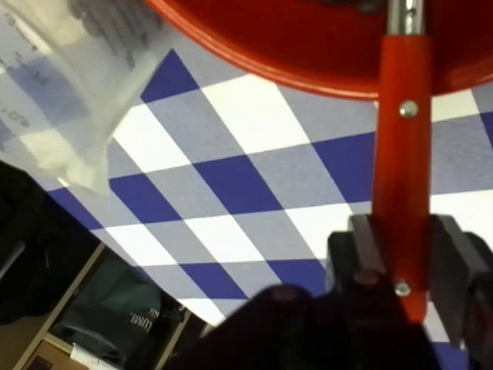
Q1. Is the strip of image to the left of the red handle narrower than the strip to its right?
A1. no

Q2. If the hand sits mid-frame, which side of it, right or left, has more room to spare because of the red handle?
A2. left

